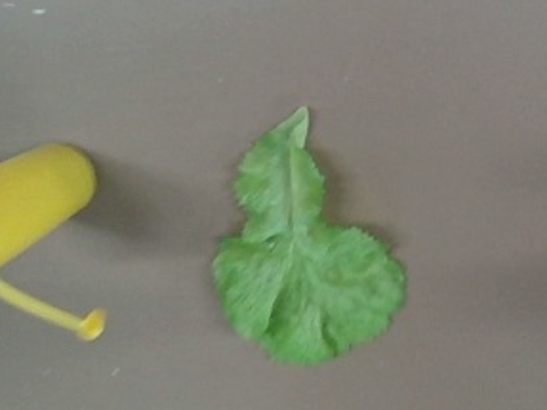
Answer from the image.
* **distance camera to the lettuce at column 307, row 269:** 49 cm
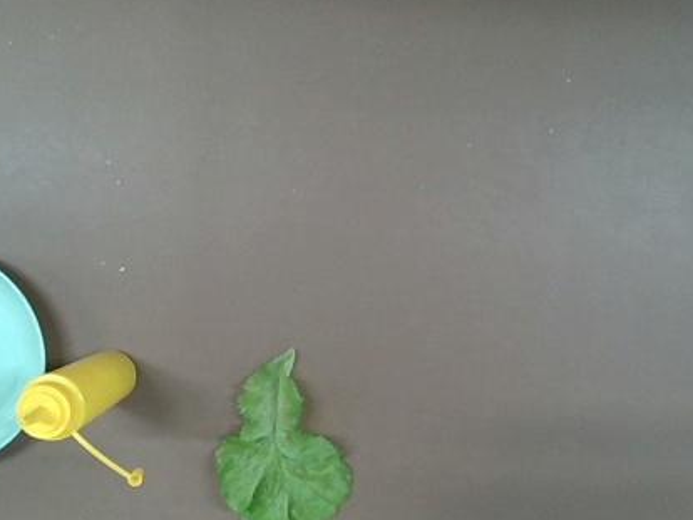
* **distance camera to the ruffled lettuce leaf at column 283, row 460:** 57 cm
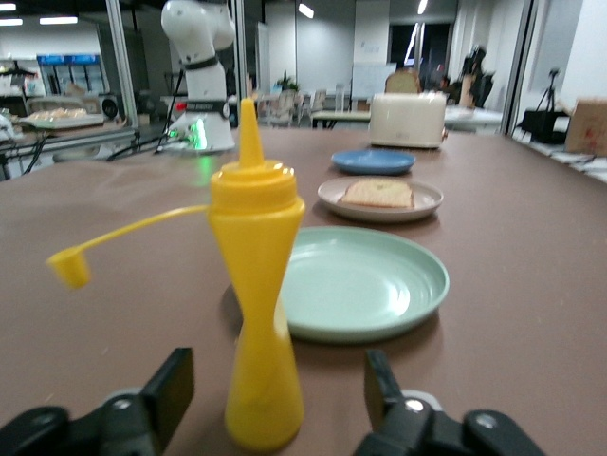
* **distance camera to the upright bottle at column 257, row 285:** 16 cm
